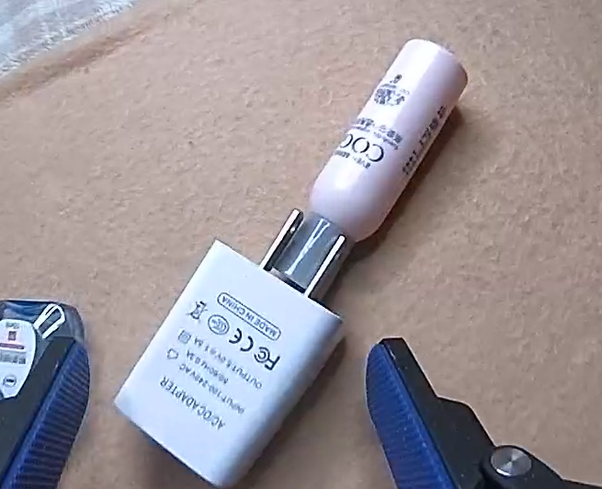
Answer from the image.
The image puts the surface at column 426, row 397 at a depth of four inches.
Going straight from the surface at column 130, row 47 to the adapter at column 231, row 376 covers five inches.
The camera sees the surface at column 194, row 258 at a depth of six inches.
